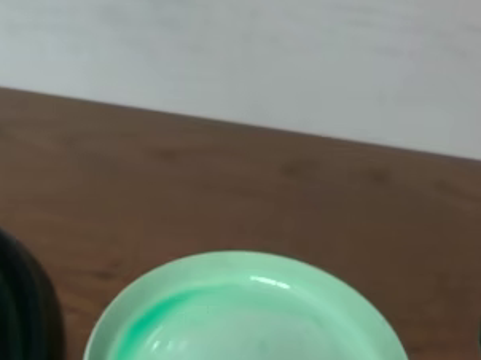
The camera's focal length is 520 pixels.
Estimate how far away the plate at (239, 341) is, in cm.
31.6
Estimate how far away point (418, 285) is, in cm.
41.3
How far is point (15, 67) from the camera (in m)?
0.679
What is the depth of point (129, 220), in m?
0.459
